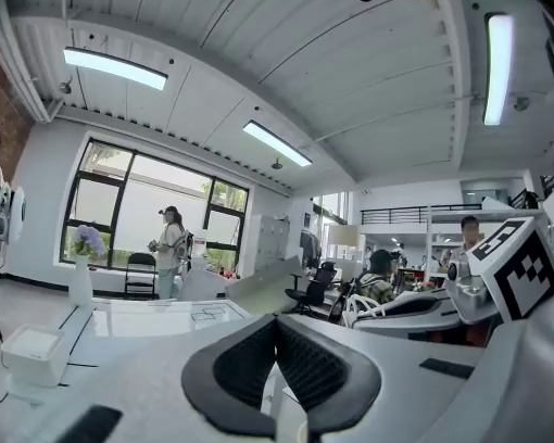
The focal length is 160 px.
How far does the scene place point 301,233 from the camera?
4.48 metres

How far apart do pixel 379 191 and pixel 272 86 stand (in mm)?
6355

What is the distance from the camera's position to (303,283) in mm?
3317

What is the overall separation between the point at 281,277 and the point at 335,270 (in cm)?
122.4

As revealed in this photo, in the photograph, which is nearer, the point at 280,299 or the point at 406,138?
the point at 406,138

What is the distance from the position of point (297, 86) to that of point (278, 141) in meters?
0.71

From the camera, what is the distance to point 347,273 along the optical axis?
448.9cm

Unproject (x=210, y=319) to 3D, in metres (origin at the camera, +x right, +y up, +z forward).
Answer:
(-0.283, -0.413, 0.591)

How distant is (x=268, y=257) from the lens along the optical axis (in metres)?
3.52

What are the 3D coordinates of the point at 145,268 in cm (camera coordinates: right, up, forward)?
(-227.5, -78.2, 228.6)

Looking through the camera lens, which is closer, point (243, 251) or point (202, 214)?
point (202, 214)

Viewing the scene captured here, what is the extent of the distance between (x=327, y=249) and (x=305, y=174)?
2759 mm

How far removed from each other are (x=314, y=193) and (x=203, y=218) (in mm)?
2670

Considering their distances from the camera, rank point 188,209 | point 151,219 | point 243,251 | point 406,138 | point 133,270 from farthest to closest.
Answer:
point 243,251 → point 188,209 → point 151,219 → point 133,270 → point 406,138

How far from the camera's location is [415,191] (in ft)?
19.25

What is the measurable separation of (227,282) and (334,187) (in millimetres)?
3135

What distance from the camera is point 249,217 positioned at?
380.9cm

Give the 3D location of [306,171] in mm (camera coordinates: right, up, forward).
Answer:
(647, 1103, 3486)

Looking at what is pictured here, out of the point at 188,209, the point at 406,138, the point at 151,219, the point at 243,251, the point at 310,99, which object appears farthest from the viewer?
the point at 243,251

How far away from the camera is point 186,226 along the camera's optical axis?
3036mm

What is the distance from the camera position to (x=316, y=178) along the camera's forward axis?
3.81m

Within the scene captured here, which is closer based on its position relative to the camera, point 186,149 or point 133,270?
point 133,270

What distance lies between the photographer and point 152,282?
214.1 cm
